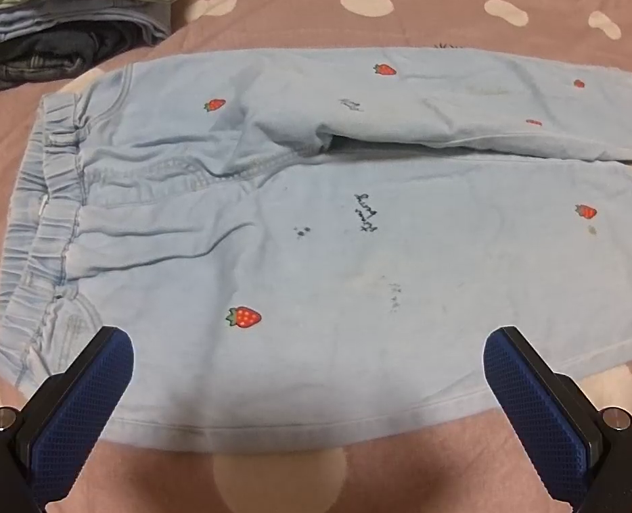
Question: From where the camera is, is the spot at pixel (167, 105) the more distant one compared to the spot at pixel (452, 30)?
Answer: nope

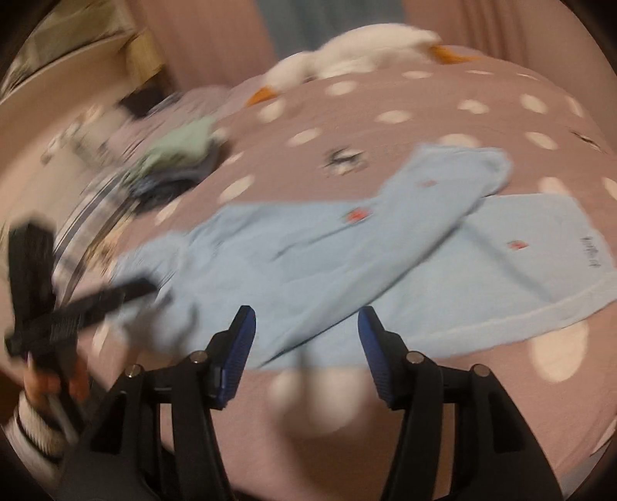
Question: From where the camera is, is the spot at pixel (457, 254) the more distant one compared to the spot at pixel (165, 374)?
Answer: yep

